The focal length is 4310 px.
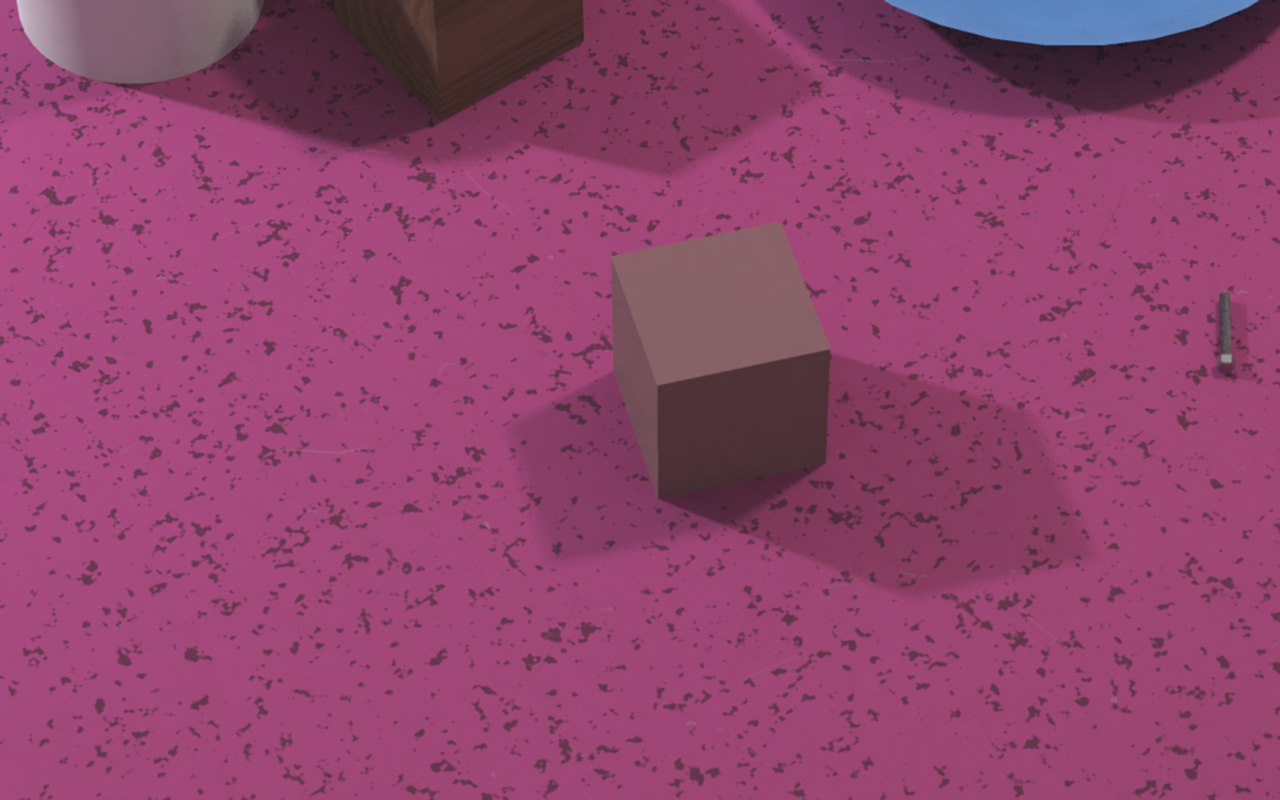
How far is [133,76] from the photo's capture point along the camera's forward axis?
4.124ft

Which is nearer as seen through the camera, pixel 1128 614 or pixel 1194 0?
pixel 1128 614

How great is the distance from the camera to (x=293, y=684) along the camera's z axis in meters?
1.12

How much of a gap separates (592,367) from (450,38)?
0.359 ft

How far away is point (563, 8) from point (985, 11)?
4.84 inches

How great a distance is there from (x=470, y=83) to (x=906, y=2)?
12.8cm

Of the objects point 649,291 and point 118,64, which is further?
point 118,64

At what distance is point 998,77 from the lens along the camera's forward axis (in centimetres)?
125.8

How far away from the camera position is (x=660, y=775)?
3.604 feet

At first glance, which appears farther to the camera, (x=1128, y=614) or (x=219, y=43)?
(x=219, y=43)

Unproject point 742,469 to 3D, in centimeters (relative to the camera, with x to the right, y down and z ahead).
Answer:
(2.8, 1.9, 115.7)

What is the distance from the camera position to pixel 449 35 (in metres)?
1.23

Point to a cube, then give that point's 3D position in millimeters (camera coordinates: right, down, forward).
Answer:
(720, 359), at (21, -11, 1127)

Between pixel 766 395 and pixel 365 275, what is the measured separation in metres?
0.14

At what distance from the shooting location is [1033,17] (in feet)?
4.12

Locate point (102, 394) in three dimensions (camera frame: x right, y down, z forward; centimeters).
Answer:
(-14.7, -0.2, 118.2)

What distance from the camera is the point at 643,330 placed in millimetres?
1133

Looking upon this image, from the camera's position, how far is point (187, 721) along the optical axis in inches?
43.72
